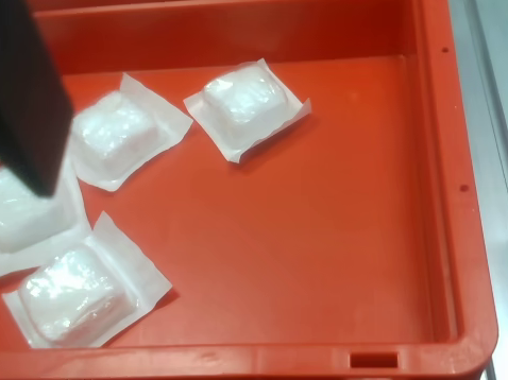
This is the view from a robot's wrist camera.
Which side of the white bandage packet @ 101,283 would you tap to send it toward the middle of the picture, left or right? left
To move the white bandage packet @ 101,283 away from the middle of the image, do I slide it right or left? left
